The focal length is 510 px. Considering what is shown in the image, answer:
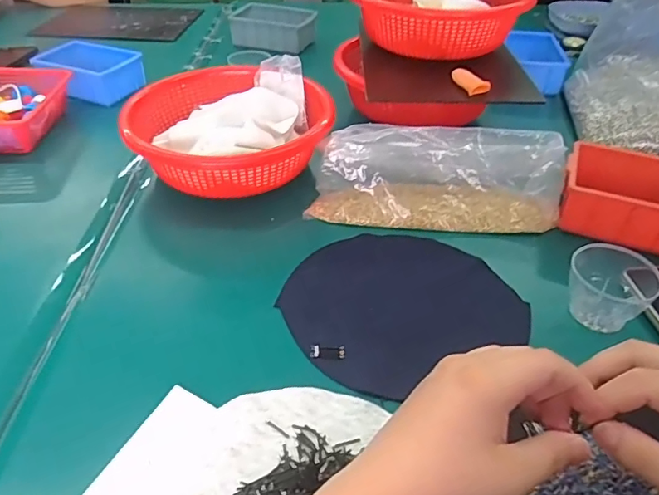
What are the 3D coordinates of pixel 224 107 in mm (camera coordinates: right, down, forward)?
(-133, -176, 633)

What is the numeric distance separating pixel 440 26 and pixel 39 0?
1.00 m

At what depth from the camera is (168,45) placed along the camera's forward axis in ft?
3.08

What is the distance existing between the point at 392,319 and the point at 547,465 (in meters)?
0.18

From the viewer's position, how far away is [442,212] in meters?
0.52

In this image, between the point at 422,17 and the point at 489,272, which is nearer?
the point at 489,272

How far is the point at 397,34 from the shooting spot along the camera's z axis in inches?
24.60

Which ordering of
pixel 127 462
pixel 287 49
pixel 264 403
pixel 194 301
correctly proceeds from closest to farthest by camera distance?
pixel 127 462 < pixel 264 403 < pixel 194 301 < pixel 287 49

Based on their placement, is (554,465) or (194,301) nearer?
(554,465)

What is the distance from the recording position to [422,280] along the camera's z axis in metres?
0.45

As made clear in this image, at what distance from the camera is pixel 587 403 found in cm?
26.8

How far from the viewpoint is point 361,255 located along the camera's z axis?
0.48m

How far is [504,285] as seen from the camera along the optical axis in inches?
18.30

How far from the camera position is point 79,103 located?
73.0cm

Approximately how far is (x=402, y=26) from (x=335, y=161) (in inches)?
8.80

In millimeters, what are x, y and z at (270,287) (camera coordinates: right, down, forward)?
(-58, 38, 495)

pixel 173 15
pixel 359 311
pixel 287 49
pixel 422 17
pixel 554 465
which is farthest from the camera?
pixel 173 15

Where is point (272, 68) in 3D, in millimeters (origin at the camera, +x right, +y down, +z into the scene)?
(-70, -217, 610)

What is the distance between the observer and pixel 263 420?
0.36 metres

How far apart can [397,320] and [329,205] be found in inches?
6.49

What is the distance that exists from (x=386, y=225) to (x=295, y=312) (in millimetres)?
147

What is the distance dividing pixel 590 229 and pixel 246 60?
0.53 m

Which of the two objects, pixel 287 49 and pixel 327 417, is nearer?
pixel 327 417
